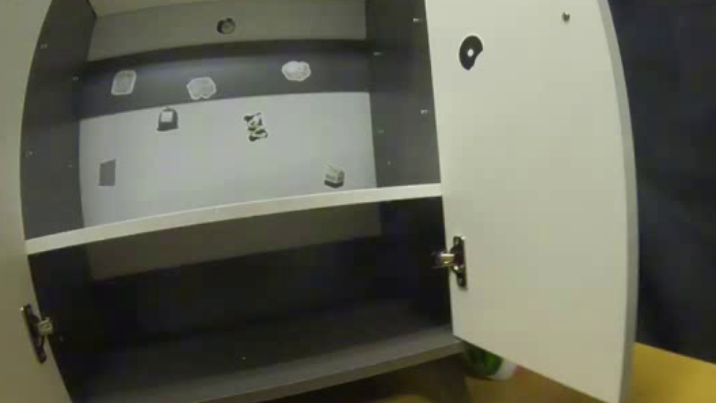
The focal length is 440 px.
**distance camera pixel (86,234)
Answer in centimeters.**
35.3 cm

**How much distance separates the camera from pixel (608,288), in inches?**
10.0 in

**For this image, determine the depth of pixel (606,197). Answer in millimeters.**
254 mm

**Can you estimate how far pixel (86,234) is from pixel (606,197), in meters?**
0.434 m

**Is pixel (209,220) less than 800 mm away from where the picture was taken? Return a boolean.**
true

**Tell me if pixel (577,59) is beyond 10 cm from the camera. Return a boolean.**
true

